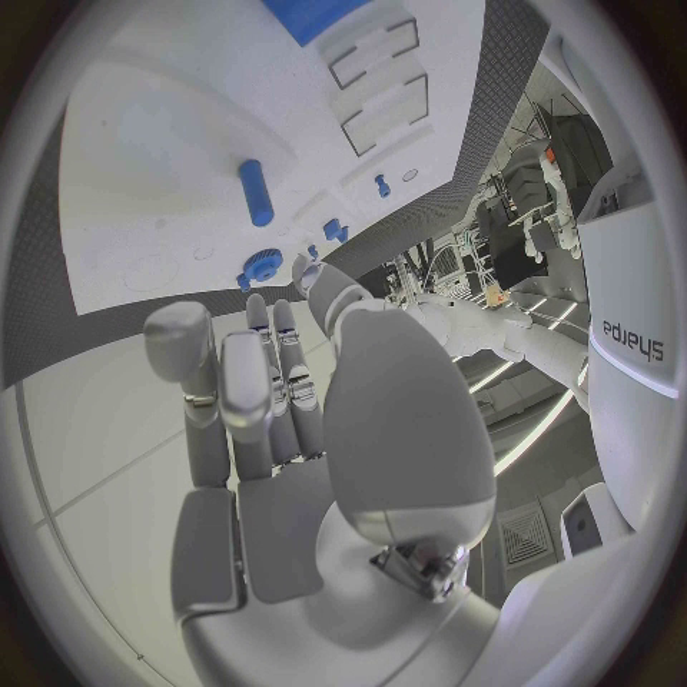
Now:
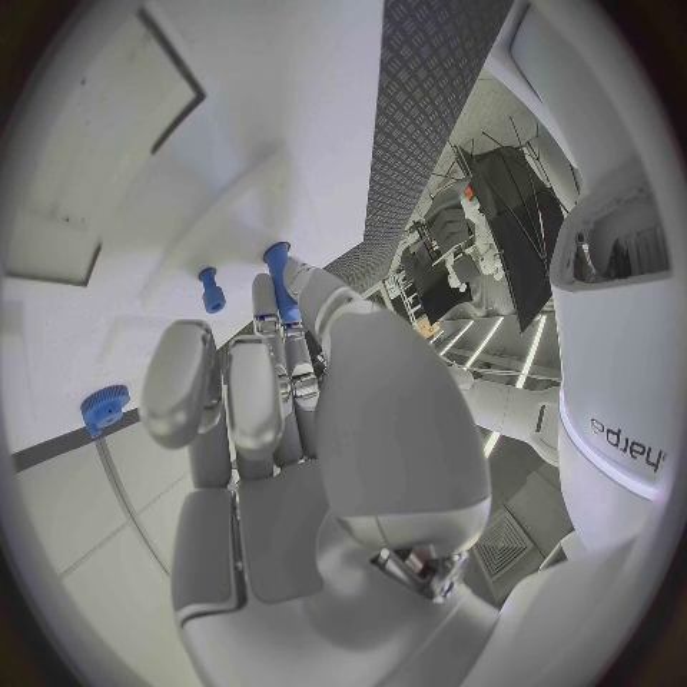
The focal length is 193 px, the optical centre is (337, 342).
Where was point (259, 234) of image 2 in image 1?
[407, 160]
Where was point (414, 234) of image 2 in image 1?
[491, 188]
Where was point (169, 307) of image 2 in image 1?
[350, 189]
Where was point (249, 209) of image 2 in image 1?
[409, 147]
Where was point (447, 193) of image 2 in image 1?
[526, 151]
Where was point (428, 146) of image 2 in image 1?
[496, 124]
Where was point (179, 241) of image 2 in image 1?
[379, 153]
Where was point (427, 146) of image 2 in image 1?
[495, 124]
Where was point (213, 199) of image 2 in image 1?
[400, 139]
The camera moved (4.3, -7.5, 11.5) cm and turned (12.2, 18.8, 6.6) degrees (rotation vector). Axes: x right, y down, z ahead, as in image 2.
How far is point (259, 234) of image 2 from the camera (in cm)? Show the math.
Match in image 1: (407, 160)
Lens distortion: too large to triangulate
Estimated depth ≈ 10.3 cm
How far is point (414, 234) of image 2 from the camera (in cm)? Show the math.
Match in image 1: (491, 188)
Lens distortion: too large to triangulate
Estimated depth ≈ 204.3 cm
